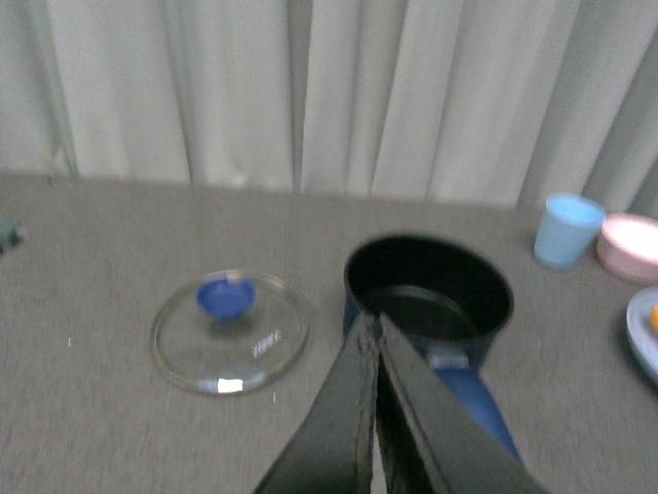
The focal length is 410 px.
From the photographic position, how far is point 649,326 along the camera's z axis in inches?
19.18

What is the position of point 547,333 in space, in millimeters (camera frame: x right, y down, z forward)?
(262, 96, 489)

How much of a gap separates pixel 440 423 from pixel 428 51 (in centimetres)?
61.5

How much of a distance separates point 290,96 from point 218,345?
40.2cm

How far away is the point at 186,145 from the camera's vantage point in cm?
70.1

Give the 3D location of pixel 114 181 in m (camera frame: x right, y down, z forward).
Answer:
(-0.377, -0.128, 0.719)

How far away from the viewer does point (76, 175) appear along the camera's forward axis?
2.389 ft

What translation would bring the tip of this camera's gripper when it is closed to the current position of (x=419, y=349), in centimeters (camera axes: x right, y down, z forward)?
(6.9, 6.4, 25.5)

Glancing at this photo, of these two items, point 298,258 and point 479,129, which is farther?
point 479,129

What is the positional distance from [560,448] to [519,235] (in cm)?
37.5

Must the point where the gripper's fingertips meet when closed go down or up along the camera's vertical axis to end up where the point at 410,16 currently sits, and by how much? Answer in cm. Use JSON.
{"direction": "up", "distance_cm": 33.9}

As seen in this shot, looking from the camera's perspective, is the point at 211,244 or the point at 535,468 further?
the point at 211,244

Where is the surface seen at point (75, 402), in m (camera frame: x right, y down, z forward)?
(-0.232, 0.136, 0.372)

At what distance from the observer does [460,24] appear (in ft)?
1.90

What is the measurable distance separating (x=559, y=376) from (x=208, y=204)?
0.55 metres

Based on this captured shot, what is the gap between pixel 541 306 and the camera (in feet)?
1.74

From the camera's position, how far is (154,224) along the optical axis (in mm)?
617

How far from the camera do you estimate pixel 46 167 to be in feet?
2.39

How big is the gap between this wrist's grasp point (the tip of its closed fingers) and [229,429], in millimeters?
310

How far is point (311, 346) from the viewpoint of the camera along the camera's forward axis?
17.60 inches

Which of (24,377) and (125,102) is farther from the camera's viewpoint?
(125,102)

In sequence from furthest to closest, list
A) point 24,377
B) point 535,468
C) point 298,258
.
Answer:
point 298,258 > point 24,377 > point 535,468

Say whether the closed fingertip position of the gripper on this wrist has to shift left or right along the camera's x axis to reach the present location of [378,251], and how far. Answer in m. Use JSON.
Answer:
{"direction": "right", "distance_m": 0.048}

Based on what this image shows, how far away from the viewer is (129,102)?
0.65m

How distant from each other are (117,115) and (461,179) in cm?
58.6

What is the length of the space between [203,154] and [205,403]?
0.46 meters

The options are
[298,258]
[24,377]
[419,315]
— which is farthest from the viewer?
[298,258]
